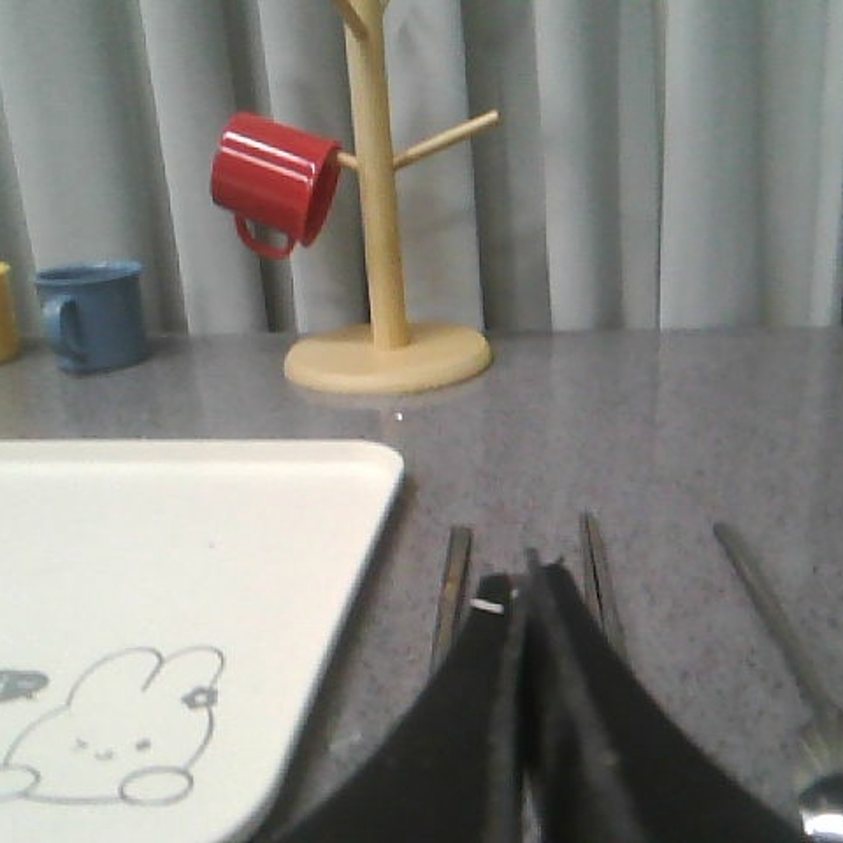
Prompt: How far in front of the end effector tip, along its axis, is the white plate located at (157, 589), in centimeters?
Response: 19.9

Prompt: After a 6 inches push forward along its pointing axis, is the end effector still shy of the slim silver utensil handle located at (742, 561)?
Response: yes

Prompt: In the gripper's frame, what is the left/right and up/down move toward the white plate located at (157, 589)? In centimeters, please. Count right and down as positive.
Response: (-14.6, 12.1)

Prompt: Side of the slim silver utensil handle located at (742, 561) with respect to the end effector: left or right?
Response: right

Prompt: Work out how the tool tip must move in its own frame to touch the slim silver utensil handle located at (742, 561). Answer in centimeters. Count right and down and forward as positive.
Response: (8.9, 11.4, 21.0)

